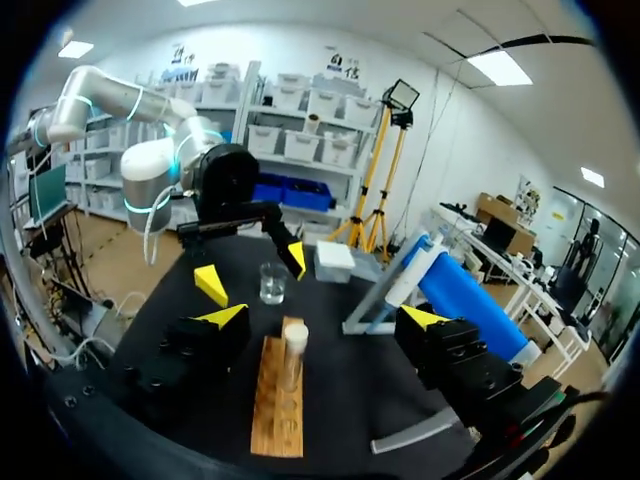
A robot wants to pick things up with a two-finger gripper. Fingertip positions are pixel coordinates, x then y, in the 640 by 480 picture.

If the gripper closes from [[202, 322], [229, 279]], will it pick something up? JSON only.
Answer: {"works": true}

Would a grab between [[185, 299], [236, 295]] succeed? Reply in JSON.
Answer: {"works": true}

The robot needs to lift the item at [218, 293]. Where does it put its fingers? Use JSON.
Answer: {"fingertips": [[204, 309], [227, 287]]}

